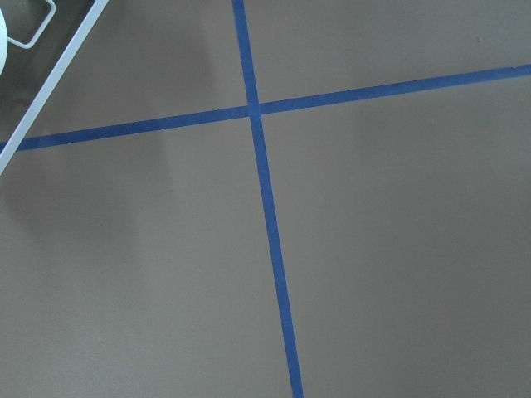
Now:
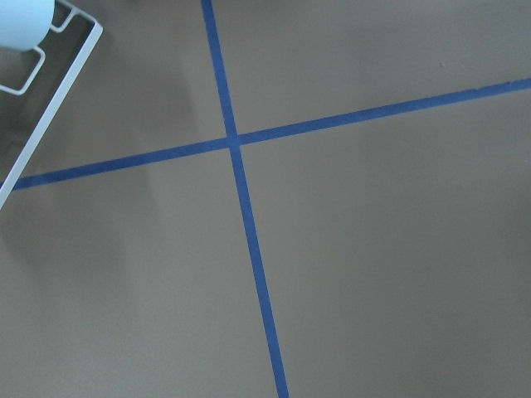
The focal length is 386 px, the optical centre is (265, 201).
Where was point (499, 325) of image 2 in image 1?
[520, 315]
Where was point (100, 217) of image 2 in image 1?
[110, 184]
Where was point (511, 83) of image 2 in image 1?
out of view
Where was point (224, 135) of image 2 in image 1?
[245, 103]
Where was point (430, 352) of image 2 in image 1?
[447, 340]
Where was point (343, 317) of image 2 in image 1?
[360, 300]
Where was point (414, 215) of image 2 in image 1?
[440, 198]
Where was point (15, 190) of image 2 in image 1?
[19, 150]
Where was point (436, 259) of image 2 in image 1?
[460, 245]
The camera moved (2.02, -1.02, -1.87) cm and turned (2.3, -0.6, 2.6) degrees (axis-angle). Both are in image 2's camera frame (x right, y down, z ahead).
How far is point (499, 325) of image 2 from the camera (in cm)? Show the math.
In image 1: (520, 315)
Lens distortion: small
With the camera's turn undone = (520, 315) rotated by (-2.3, 0.6, -2.6) degrees = (534, 321)
Shift in x = 534 - 499 = 35 px
Pixels from centre = 534 - 265 = 269 px
Depth = (focal length * move right - pixels from centre * move ahead) / shift = (386 * 2.02 - 269 * (-1.87)) / 35 = (779.72 - (-503.03)) / 35 = 1282.75 / 35 = 36.6 cm
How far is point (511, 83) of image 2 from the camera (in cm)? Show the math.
In image 1: out of view, so can't triangulate
Estimated depth: about 36.5 cm
